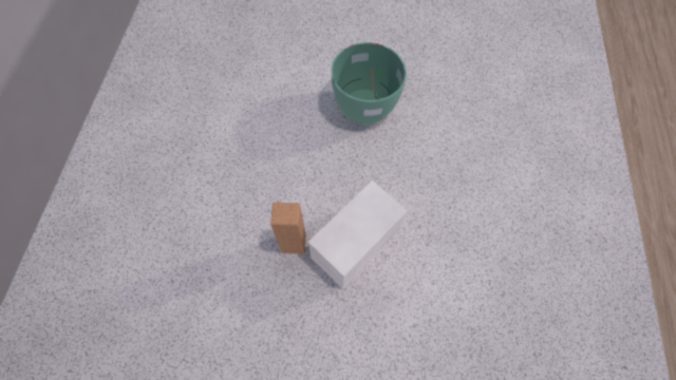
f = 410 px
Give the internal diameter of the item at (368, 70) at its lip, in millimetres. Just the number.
68
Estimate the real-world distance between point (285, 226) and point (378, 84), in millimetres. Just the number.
209
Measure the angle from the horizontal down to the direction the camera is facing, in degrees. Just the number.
65
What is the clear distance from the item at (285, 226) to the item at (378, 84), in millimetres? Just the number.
118
